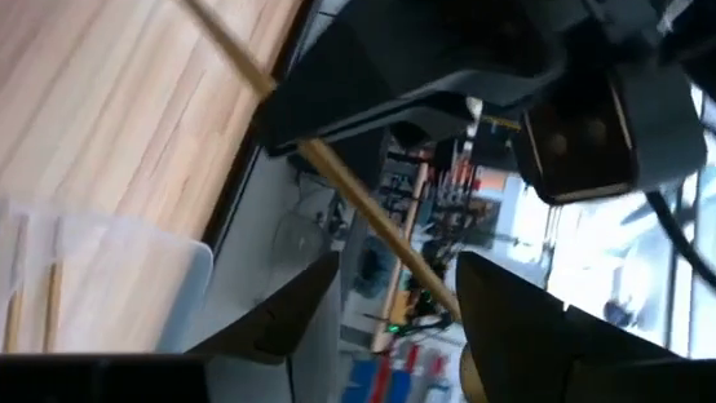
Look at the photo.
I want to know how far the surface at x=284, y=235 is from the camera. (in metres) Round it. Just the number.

2.97

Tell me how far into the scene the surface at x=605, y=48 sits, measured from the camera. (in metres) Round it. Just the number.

0.13

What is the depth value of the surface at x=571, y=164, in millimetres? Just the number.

155

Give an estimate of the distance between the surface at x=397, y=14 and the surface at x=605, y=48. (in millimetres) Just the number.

69

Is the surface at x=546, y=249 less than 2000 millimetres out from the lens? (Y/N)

N.

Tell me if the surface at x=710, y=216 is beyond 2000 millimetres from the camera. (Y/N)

Y.

